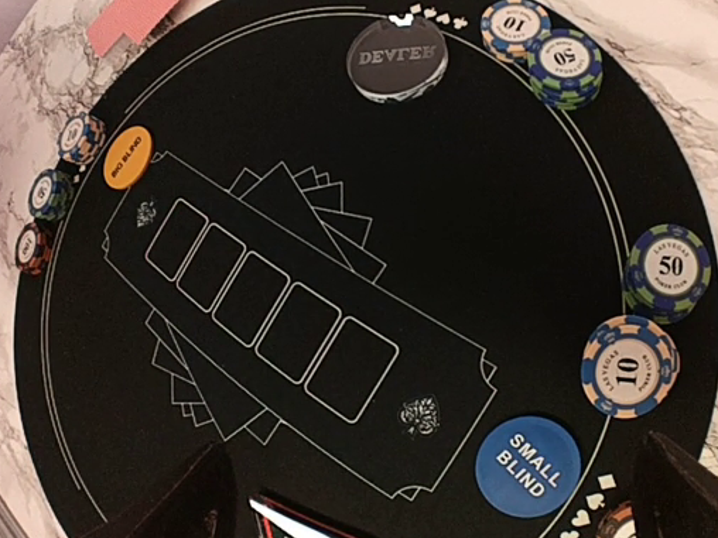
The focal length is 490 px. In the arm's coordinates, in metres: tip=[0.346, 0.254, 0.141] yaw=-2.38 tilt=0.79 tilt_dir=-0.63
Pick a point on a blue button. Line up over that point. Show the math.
Blue button: at (529, 458)
Where the gripper would land: (484, 424)
Gap right in the picture ~ 0.021 m
Gap up in the picture ~ -0.016 m
Picture right, in the arm's axes = (cos(yaw), sin(yaw)) = (cos(-2.38), sin(-2.38)) = (-0.724, -0.690)
Picture up, in the arm's axes = (-sin(yaw), cos(yaw)) = (0.690, -0.724)
Move = gap right * picture right + gap up * picture up = 0.021 * (-0.724, -0.690) + (-0.016) * (0.690, -0.724) = (-0.026, -0.003) m
Goal = tip + move = (0.346, 0.254) + (-0.026, -0.003) = (0.320, 0.251) m
Distance to move = sqrt((-0.026)**2 + (-0.003)**2) = 0.026 m
Lined up already (within 0.02 m)? 0.026 >= 0.02, so no
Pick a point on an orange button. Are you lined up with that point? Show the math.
Orange button: at (129, 154)
Where the gripper would land: (484, 424)
Gap right in the picture ~ -0.242 m
Gap up in the picture ~ 0.170 m
Picture right, in the arm's axes = (cos(yaw), sin(yaw)) = (cos(-2.38), sin(-2.38)) = (-0.724, -0.690)
Picture up, in the arm's axes = (-sin(yaw), cos(yaw)) = (0.690, -0.724)
Move = gap right * picture right + gap up * picture up = -0.242 * (-0.724, -0.690) + 0.170 * (0.690, -0.724) = (0.293, 0.044) m
Goal = tip + move = (0.346, 0.254) + (0.293, 0.044) = (0.639, 0.298) m
Distance to move = sqrt(0.293**2 + 0.044**2) = 0.296 m
Lined up (within 0.02 m)? 0.296 >= 0.02, so no
